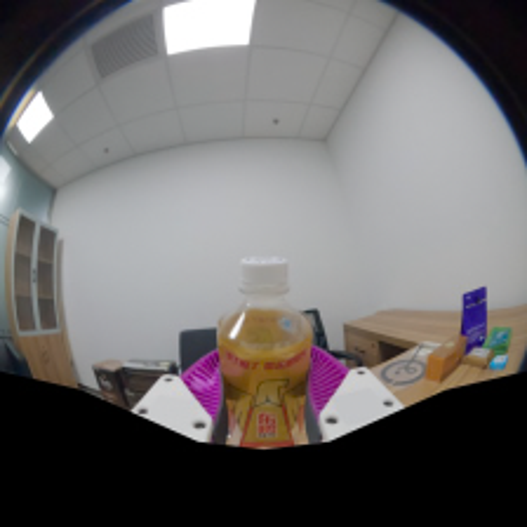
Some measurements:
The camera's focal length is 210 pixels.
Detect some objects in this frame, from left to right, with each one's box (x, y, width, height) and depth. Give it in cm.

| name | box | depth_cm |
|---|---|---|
| black office chair | [303, 308, 59, 59] | 119.6 |
| wooden cabinet | [343, 320, 71, 47] | 92.5 |

